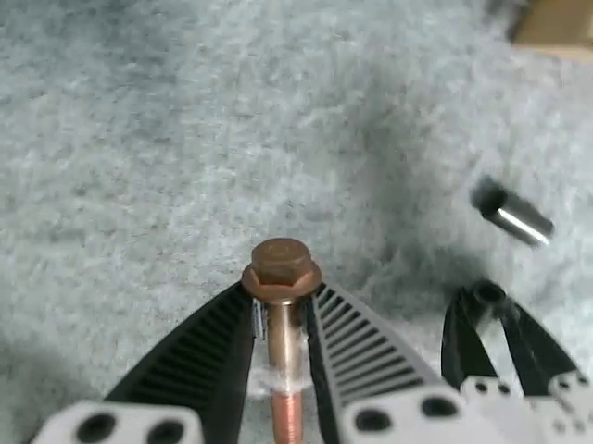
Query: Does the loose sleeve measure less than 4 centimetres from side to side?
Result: yes
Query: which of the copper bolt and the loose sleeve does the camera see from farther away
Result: loose sleeve
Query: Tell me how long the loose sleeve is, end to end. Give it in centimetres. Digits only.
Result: 4.6
